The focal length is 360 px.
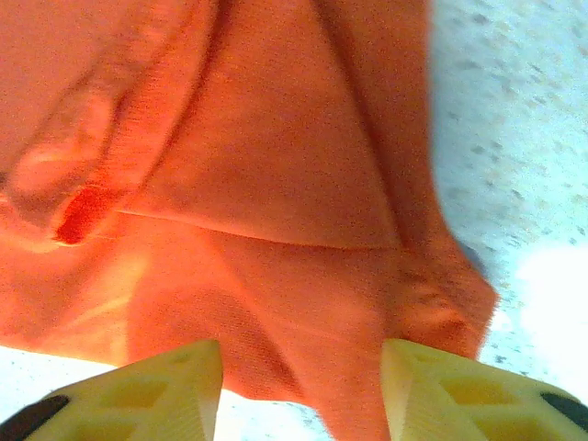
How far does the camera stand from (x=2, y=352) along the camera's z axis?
26.0cm

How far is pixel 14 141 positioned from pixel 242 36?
0.144 metres

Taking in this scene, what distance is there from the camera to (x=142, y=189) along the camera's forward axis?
149 mm

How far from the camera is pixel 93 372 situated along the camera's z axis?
227mm

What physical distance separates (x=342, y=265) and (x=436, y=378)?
0.054 m

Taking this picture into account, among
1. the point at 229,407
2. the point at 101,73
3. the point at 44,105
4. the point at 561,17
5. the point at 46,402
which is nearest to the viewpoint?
the point at 46,402

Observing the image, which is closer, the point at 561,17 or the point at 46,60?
the point at 561,17

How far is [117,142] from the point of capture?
0.439 ft

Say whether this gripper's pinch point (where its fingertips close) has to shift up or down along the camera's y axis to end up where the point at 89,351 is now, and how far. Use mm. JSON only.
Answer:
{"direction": "down", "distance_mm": 36}

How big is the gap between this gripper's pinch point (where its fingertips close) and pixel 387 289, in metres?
0.040

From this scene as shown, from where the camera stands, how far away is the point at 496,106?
0.104 m

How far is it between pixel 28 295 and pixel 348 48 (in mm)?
220

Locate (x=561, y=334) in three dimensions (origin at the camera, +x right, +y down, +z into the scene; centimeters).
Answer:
(8.9, 3.7, 11.9)

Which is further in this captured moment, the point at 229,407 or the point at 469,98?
the point at 229,407

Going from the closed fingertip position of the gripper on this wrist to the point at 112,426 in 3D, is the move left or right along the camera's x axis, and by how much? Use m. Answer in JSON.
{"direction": "left", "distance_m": 0.032}

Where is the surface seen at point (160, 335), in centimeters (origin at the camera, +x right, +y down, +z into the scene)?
(-6.5, 5.4, 17.2)

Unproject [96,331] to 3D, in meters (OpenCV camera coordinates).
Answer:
(-0.107, 0.057, 0.191)

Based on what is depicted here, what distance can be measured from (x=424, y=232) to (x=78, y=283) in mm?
171

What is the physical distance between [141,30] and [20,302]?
0.606ft

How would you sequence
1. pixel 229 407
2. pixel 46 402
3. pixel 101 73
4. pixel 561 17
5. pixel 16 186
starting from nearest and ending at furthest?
pixel 46 402 < pixel 561 17 < pixel 101 73 < pixel 16 186 < pixel 229 407

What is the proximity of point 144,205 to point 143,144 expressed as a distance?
27mm

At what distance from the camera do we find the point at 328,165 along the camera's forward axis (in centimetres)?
12.0

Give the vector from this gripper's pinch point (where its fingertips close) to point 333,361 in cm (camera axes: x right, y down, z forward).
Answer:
(1.2, 1.2, 3.0)

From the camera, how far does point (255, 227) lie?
13.0 centimetres

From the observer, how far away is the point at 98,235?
16.5 centimetres

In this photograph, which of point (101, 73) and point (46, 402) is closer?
point (46, 402)

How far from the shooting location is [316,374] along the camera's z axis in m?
0.126
